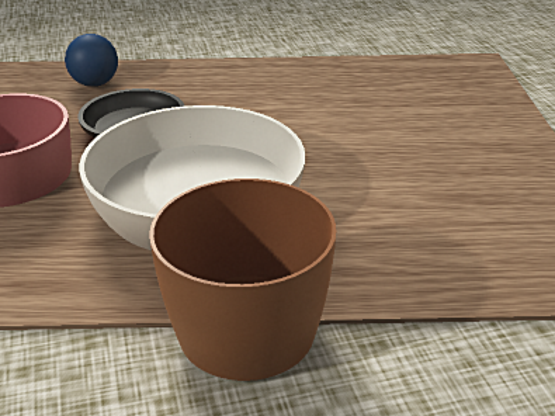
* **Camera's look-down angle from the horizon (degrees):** 34
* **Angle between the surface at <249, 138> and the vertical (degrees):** 20
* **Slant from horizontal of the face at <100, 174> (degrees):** 68
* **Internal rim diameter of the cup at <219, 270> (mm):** 82
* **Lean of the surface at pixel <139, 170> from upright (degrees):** 90
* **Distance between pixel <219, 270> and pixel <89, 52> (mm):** 275
